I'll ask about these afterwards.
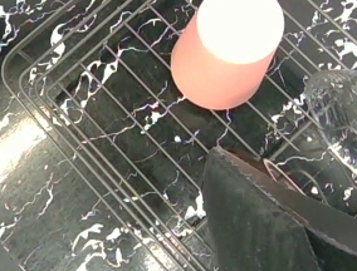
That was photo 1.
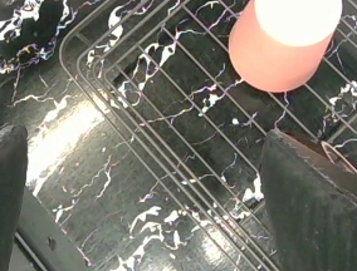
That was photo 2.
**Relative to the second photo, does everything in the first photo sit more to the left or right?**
left

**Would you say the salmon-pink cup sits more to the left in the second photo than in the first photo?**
no

